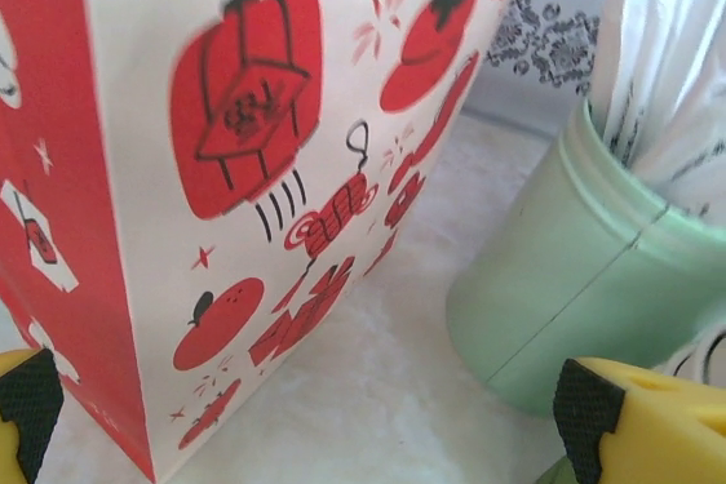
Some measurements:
Q1. Gripper-frame vertical error to the paper bag at (190, 89)? Roughly is fine.
A1. The up/down move of the end effector in its own frame that lines it up with the paper bag at (190, 89) is 5 cm up.

Q2. sideways move needed to align with the paper bag at (190, 89)? Roughly is fine.
A2. Compared with the fingertips, the paper bag at (190, 89) sits off to the side by 2 cm left.

Q3. Question for the scene: gripper goes 5 cm ahead in its facing direction — is the paper bag at (190, 89) still beyond it? Answer yes or no.
A3. No.

